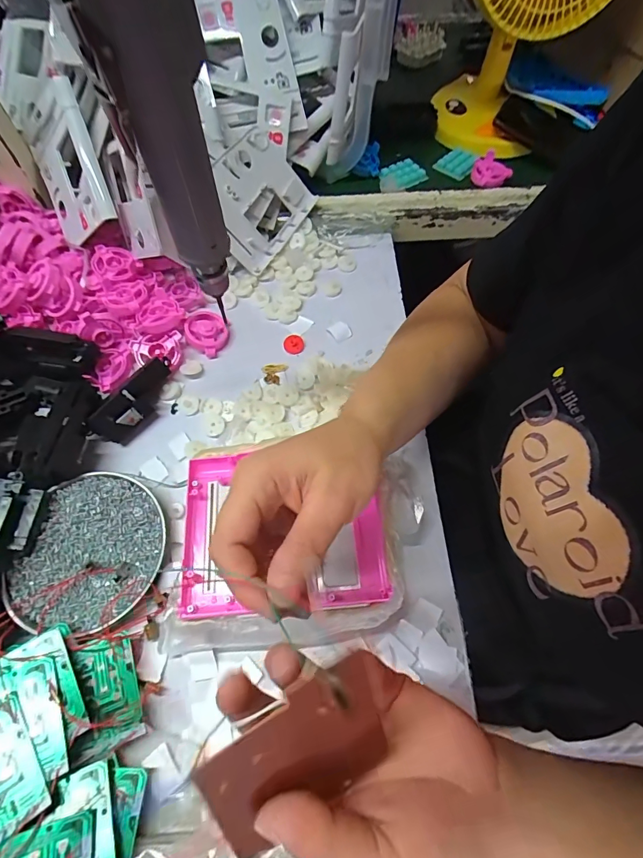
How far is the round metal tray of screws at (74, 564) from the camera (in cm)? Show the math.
Opposite edges: (84, 473), (83, 637)
Physical size ≈ 14.4 cm
Size in pixels = √((84 − 83)² + (637 − 473)²) = 164 px
Focal length ≈ 410 px
Distance = focal length × physical size ÷ size in pixels = 410 × 14.4 ÷ 164 = 36.0 cm
